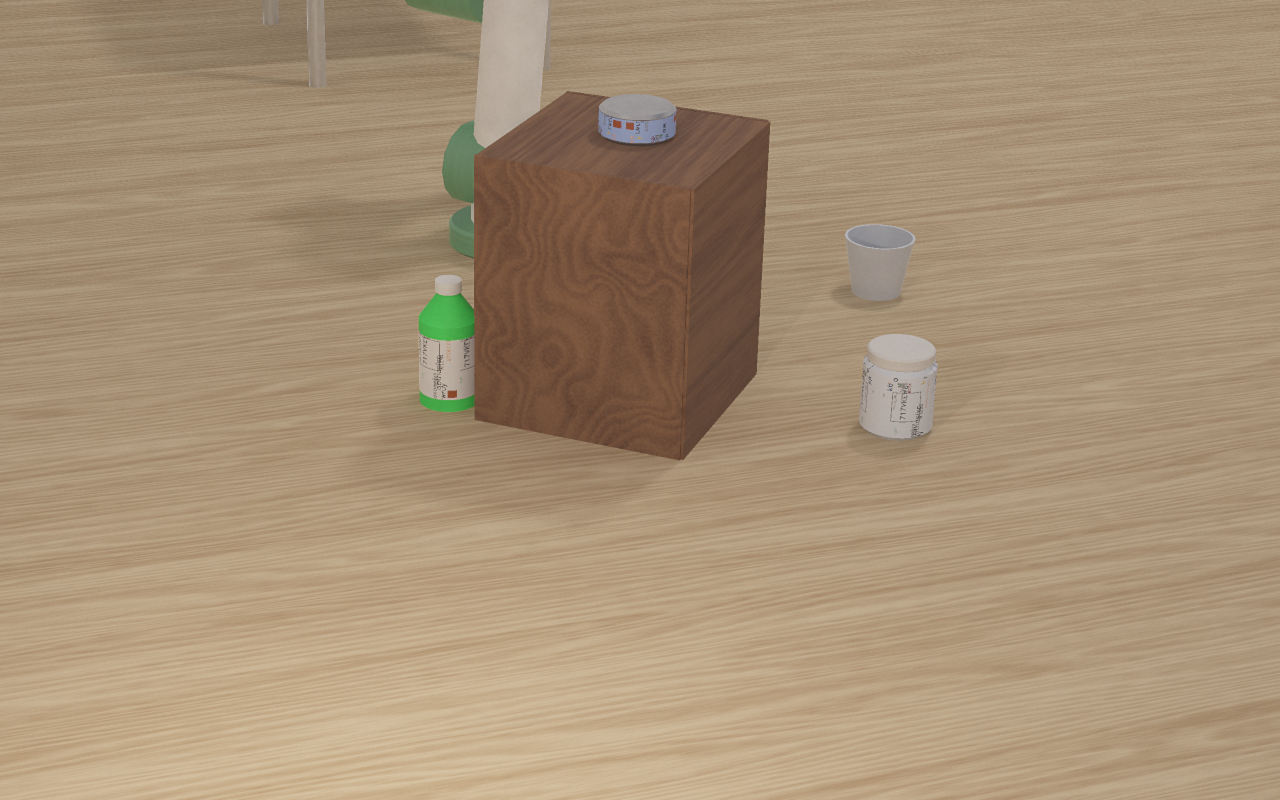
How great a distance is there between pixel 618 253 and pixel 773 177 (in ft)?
3.172

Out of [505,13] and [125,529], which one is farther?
[505,13]

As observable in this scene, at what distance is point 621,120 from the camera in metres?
2.471

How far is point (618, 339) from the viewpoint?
96.94 inches

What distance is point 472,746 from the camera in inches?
77.85

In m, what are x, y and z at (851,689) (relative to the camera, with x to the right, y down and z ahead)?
(0.193, 0.264, 2.079)

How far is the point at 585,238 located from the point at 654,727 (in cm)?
62.5

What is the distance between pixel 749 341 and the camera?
8.710ft

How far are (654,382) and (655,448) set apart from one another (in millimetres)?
79

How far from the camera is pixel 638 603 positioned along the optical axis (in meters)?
2.209

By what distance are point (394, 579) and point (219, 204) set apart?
1098 millimetres

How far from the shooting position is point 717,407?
2.581 metres

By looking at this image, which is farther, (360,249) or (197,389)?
(360,249)

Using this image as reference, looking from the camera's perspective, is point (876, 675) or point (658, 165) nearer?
point (876, 675)

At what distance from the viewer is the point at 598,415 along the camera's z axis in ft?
8.232

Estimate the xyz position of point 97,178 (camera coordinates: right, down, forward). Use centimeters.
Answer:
(-77.5, -31.7, 326.1)

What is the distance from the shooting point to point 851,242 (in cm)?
290.2
